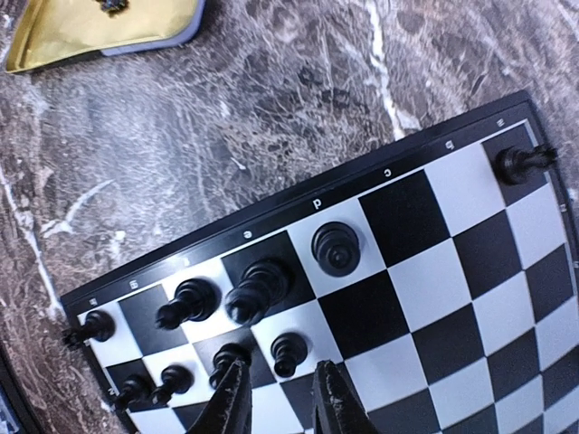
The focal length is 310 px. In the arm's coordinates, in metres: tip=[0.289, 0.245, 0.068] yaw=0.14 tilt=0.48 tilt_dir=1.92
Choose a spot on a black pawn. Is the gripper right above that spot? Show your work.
Black pawn: at (290, 347)
Where the gripper would land: (287, 352)
Offset right in the image ≈ 0.001 m
Offset up in the image ≈ -0.001 m
Image right, in the arm's axes = (cos(yaw), sin(yaw)) = (cos(0.14), sin(0.14)) = (0.990, 0.140)
Image up, in the arm's axes = (-sin(yaw), cos(yaw)) = (-0.140, 0.990)
Move = offset right * image right + offset up * image up = 0.001 * (0.990, 0.140) + (-0.001) * (-0.140, 0.990) = (0.001, -0.001) m
New position = tip + move = (0.289, 0.245) + (0.001, -0.001) = (0.290, 0.244) m
Length of the move = sqrt(0.001^2 + (-0.001)^2) = 0.001 m
Lined up (within 0.02 m)? 0.001 < 0.02, so yes
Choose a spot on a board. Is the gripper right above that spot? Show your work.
Board: at (449, 329)
Where the gripper would land: (287, 352)
Offset right in the image ≈ 0.071 m
Offset up in the image ≈ 0.002 m
Image right, in the arm's axes = (cos(yaw), sin(yaw)) = (cos(0.14), sin(0.14)) = (0.990, 0.140)
Image up, in the arm's axes = (-sin(yaw), cos(yaw)) = (-0.140, 0.990)
Move = offset right * image right + offset up * image up = 0.071 * (0.990, 0.140) + 0.002 * (-0.140, 0.990) = (0.070, 0.012) m
New position = tip + move = (0.289, 0.245) + (0.070, 0.012) = (0.359, 0.257) m
Length of the move = sqrt(0.070^2 + 0.012^2) = 0.071 m
Lined up (within 0.02 m)? 0.071 >= 0.02, so no
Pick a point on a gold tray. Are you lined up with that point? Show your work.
Gold tray: at (57, 31)
Where the gripper would land: (287, 352)
Offset right in the image ≈ -0.176 m
Offset up in the image ≈ 0.194 m
Image right, in the arm's axes = (cos(yaw), sin(yaw)) = (cos(0.14), sin(0.14)) = (0.990, 0.140)
Image up, in the arm's axes = (-sin(yaw), cos(yaw)) = (-0.140, 0.990)
Move = offset right * image right + offset up * image up = -0.176 * (0.990, 0.140) + 0.194 * (-0.140, 0.990) = (-0.201, 0.167) m
New position = tip + move = (0.289, 0.245) + (-0.201, 0.167) = (0.088, 0.412) m
Length of the move = sqrt((-0.201)^2 + 0.167^2) = 0.261 m
Lined up (within 0.02 m)? 0.261 >= 0.02, so no
